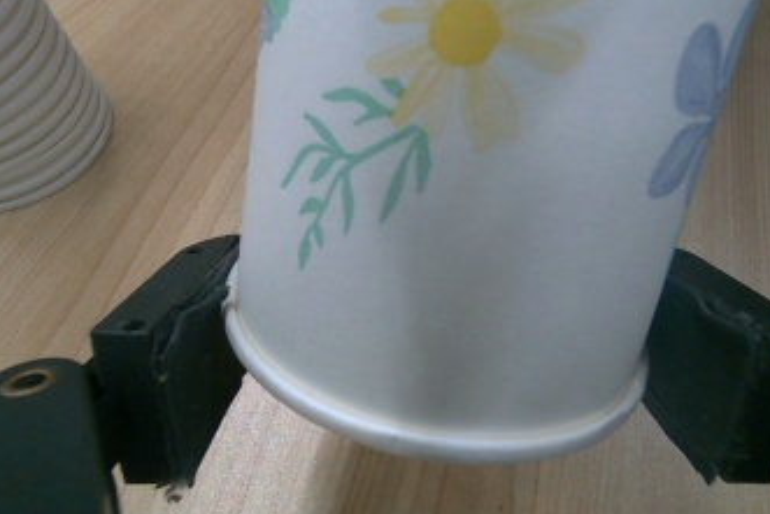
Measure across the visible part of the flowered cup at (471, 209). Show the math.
Real size ≈ 5.8 cm
Edges: (247, 180), (676, 237)
Size in the image = √((676 - 247)² + (237 - 180)²) = 433 px
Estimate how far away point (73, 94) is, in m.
0.170
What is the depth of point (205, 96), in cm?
20.0
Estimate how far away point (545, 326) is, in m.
0.062
